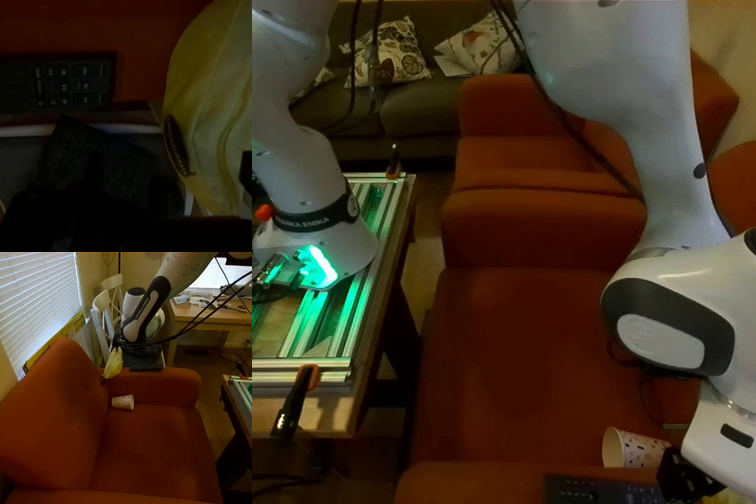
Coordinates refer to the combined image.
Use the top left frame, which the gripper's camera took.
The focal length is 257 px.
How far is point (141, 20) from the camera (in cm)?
20.1
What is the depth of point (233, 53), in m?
0.171
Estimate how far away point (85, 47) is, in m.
0.197
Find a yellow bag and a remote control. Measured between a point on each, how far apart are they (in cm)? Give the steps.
Yellow bag: at (218, 97), depth ~ 17.8 cm
Remote control: at (4, 86), depth ~ 17.8 cm
Offset across the image ~ 14.8 cm
Depth offset = 17.8 - 17.8 = 0.0 cm
Total distance = sqrt(offset across the image**2 + depth offset**2) = sqrt(14.8**2 + 0.0**2) = 14.8 cm
